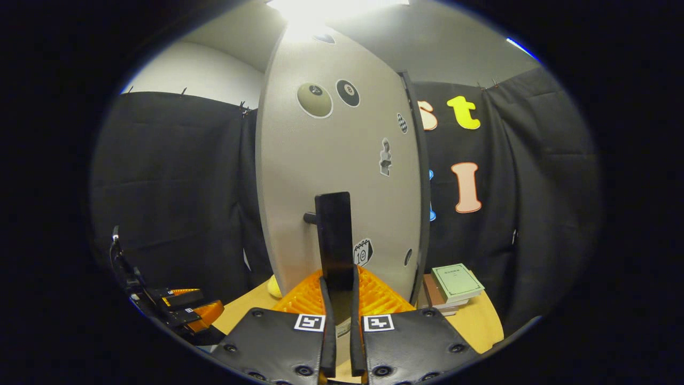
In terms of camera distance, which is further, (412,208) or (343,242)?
(412,208)

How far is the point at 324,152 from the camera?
14.7 cm

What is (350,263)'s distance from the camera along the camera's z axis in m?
0.12

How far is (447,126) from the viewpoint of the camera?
2.583 feet

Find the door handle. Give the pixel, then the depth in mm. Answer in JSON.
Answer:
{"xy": [334, 235], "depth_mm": 109}

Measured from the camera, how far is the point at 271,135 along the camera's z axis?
4.23 inches

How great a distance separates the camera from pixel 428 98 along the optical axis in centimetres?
80.7

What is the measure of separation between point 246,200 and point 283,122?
0.82 meters

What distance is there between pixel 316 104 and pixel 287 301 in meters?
0.18

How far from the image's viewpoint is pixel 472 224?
75.6 centimetres

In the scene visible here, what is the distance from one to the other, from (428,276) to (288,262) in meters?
0.79

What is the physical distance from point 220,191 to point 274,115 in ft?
2.63

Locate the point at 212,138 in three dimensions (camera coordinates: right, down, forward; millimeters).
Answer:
(-631, -321, 599)

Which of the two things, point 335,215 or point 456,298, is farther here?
point 456,298

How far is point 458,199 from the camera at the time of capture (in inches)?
30.85

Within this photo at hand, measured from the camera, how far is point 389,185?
0.24 meters

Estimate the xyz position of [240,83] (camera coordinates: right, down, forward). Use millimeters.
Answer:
(-651, -813, 698)

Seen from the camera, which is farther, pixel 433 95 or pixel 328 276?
pixel 433 95
